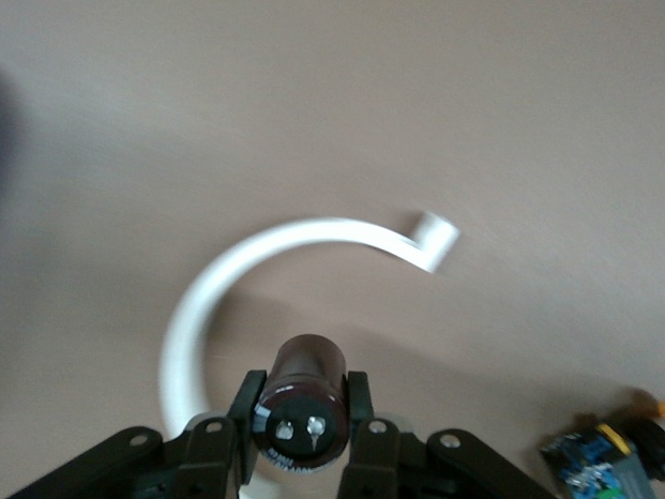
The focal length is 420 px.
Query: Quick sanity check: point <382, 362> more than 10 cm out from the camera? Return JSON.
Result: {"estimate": true}
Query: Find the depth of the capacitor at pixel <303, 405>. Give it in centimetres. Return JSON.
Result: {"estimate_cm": 12.6}
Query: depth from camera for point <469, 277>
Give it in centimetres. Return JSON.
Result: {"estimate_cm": 22.3}
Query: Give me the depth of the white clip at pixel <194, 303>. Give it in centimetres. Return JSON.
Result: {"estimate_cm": 20.2}
